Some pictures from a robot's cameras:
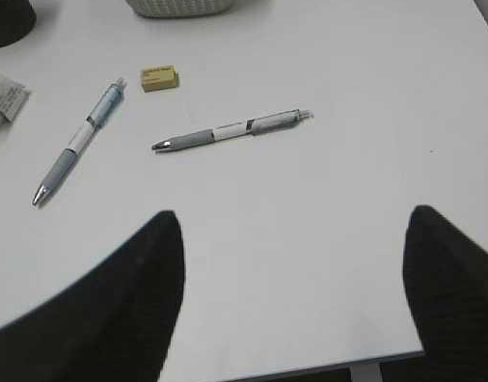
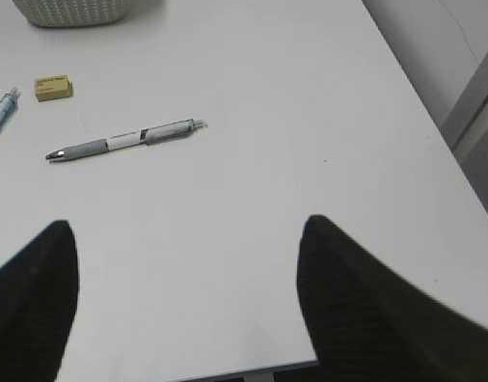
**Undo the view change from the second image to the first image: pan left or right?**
right

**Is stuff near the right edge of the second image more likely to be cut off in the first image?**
yes

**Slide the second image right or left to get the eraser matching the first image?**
right

